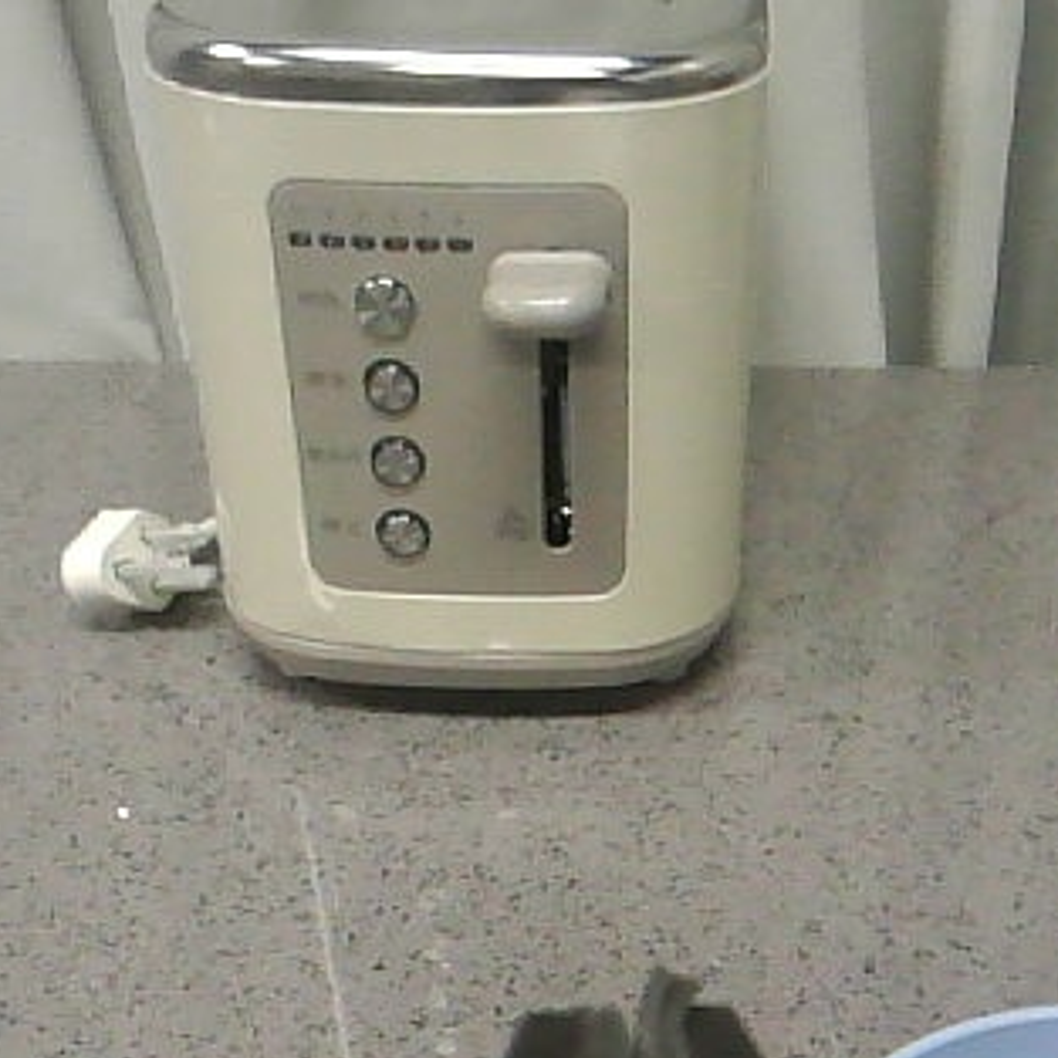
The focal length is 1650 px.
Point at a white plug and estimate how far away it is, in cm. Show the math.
Position in the image: (130, 559)
Edges: (140, 512), (140, 610)
Span in pixels = 610 - 512 = 98 px
Physical span ≈ 3.0 cm
Depth = focal length * physical span / span in pixels = 1650 * 3.0 / 98 = 50.5 cm
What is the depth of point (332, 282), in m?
0.396
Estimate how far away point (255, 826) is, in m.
0.439
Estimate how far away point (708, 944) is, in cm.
40.2
